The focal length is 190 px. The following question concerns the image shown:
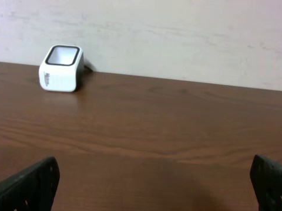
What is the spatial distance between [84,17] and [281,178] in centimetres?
57.9

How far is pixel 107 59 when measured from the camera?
1.935ft

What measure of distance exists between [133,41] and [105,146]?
34.2 centimetres

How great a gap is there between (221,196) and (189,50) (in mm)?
413

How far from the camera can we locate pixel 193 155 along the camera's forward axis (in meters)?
0.328

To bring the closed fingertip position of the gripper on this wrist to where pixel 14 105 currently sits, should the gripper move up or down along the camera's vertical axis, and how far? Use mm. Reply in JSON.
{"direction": "up", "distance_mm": 35}

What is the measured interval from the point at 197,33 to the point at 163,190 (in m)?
0.435

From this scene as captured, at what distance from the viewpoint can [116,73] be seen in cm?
61.0

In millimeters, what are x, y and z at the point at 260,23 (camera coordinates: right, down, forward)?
(330, -225, 500)

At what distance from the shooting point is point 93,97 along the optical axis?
0.476 m

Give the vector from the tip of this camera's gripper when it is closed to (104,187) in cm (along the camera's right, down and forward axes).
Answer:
(-5.5, 7.9, 17.3)

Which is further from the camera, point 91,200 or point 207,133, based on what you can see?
point 207,133

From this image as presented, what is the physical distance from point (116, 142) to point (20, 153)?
15.1 cm

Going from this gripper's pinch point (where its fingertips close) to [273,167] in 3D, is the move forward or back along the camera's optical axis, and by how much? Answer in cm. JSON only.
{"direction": "back", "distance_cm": 1.9}

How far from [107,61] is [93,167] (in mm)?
379

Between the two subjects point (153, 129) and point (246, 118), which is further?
point (246, 118)

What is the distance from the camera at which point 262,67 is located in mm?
558

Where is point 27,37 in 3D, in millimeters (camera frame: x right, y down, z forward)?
(-333, -200, 577)

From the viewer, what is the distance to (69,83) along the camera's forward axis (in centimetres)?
47.3

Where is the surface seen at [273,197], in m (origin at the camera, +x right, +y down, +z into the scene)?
(0.058, 0.040, 0.079)

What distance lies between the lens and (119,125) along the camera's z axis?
390mm

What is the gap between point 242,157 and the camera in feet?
1.084

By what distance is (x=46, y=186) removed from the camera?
0.085m

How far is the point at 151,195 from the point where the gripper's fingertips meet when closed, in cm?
18.8

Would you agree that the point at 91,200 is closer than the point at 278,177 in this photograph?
No

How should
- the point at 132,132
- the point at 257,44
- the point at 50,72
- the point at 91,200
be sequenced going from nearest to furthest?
the point at 91,200
the point at 132,132
the point at 50,72
the point at 257,44

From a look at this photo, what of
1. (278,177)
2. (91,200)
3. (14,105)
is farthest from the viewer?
(14,105)
